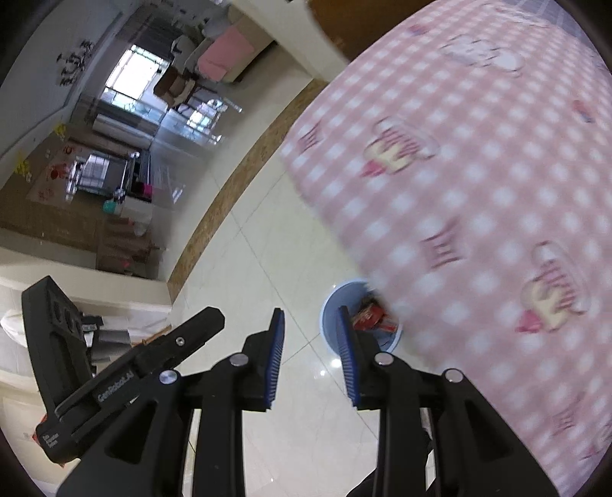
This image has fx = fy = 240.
Prompt: Is the point at (207, 205) more in the foreground than the point at (362, 310)?
Response: No.

Prompt: Between the point at (452, 289) and the point at (207, 205), how far is it? Use a full sentence.
Response: As the crow flies, the point at (207, 205) to the point at (452, 289) is 1845mm.

Prompt: Taking 4000mm as the threshold, is the point at (264, 92) beyond it from the camera?
Response: No.

Prompt: How far into the scene is the point at (452, 289), counting from the camera? Use a full sentence.
Response: By my estimate, the point at (452, 289) is 124mm from the camera.

Prompt: Please give distance of the point at (362, 310) from the point at (264, 92). Use a full sentence.
Response: distance from the point at (362, 310) to the point at (264, 92) is roughly 1879mm

Prompt: Which sits closer to the camera, the point at (269, 88) or the point at (456, 291), in this frame? Use a full sentence.
Response: Of the point at (269, 88) and the point at (456, 291), the one in front from the camera's view is the point at (456, 291).

Prompt: Estimate how far from the lens the point at (406, 179) is. Use a full sentence.
Response: Looking through the camera, the point at (406, 179) is about 151mm away.

